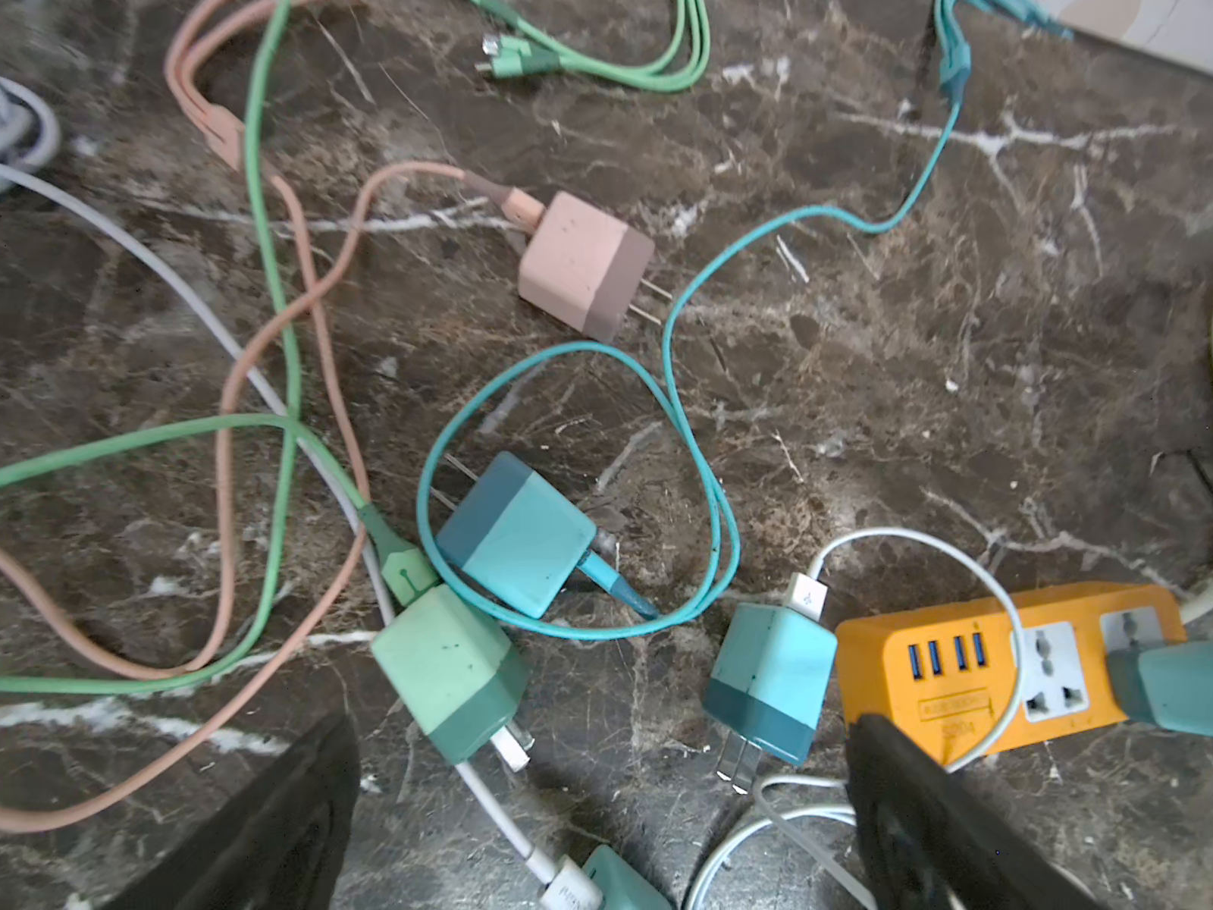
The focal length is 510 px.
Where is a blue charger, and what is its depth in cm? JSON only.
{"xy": [515, 535], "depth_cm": 18.1}
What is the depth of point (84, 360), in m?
0.186
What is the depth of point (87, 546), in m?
0.176
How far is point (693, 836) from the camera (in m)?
0.202
